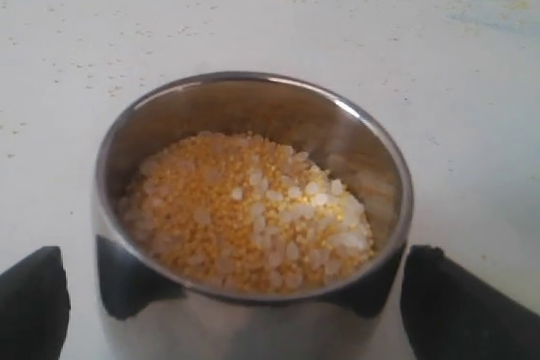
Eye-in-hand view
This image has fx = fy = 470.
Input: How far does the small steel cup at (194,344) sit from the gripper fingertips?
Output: 1.3 in
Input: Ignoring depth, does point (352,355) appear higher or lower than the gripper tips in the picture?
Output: lower
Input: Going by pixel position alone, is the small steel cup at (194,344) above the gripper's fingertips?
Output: no
